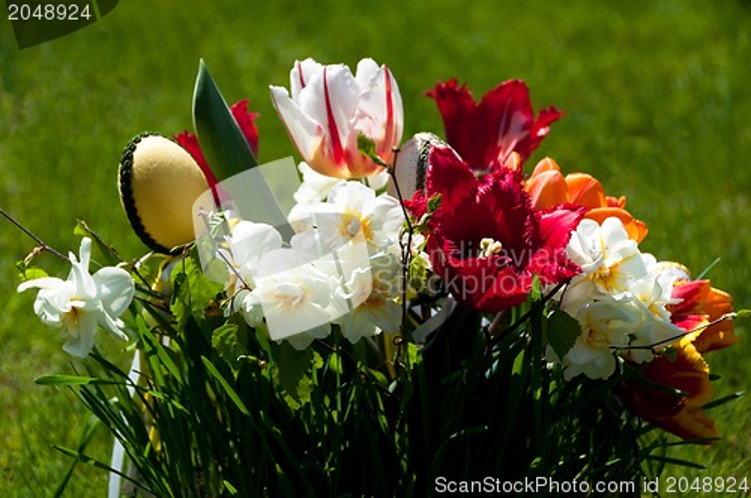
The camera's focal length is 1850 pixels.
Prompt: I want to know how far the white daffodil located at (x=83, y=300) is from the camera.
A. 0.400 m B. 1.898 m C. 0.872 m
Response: C.

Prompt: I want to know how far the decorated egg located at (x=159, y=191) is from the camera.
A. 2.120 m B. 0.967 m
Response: B.

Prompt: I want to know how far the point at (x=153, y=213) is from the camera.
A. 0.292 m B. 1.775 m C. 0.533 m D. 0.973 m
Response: D.

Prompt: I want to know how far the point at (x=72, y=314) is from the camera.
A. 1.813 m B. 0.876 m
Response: B.

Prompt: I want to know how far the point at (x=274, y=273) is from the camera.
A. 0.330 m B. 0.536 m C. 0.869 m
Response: C.

